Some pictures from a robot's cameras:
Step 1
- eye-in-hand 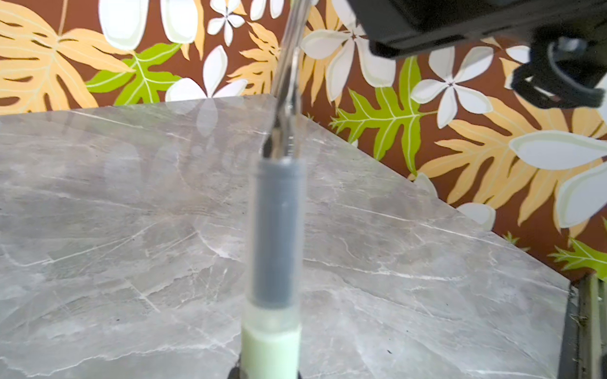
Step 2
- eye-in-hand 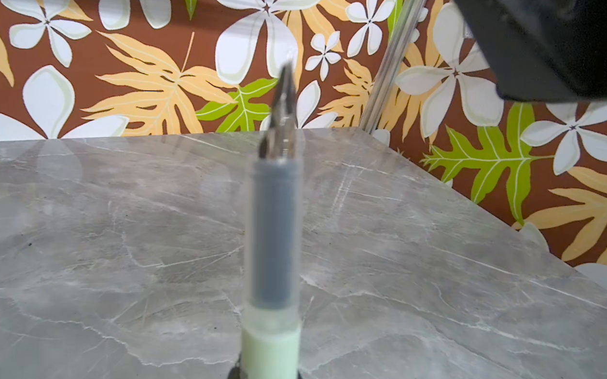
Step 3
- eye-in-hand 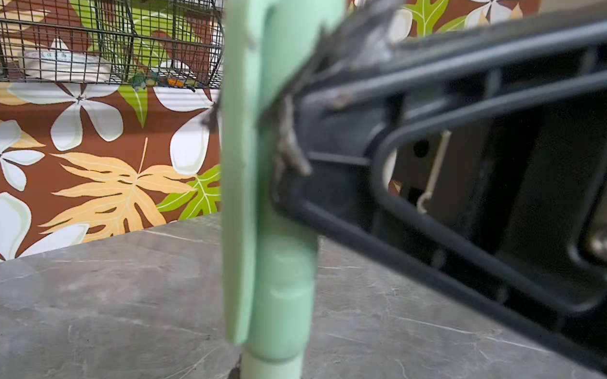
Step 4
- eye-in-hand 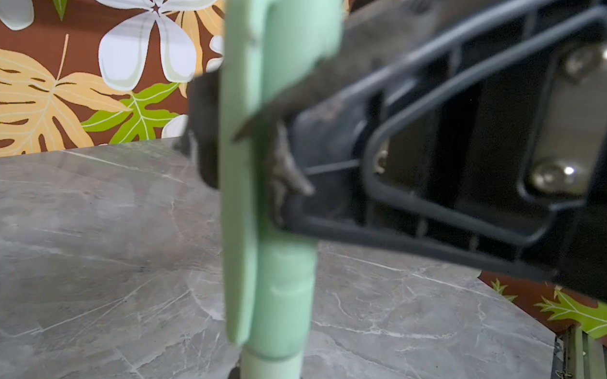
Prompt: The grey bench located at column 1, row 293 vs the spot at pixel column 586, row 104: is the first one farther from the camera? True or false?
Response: True.

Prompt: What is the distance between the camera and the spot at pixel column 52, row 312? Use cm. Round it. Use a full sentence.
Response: The spot at pixel column 52, row 312 appears at a camera distance of 28 cm.

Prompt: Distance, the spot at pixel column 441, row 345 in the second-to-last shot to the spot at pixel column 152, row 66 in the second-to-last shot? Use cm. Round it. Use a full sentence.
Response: The vector from the spot at pixel column 441, row 345 in the second-to-last shot to the spot at pixel column 152, row 66 in the second-to-last shot has a length of 59 cm.

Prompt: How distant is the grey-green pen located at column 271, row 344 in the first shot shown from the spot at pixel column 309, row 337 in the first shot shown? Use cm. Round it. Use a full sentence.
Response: The vector from the spot at pixel column 309, row 337 in the first shot shown to the grey-green pen located at column 271, row 344 in the first shot shown has a length of 28 cm.

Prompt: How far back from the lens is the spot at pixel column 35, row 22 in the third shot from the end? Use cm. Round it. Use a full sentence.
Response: The camera sees the spot at pixel column 35, row 22 in the third shot from the end at a depth of 39 cm.

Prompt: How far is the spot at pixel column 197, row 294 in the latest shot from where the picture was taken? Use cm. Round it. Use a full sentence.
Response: From the lens, the spot at pixel column 197, row 294 in the latest shot is about 37 cm away.

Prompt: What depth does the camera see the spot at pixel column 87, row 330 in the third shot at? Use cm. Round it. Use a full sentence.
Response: In camera coordinates, the spot at pixel column 87, row 330 in the third shot has a depth of 37 cm.

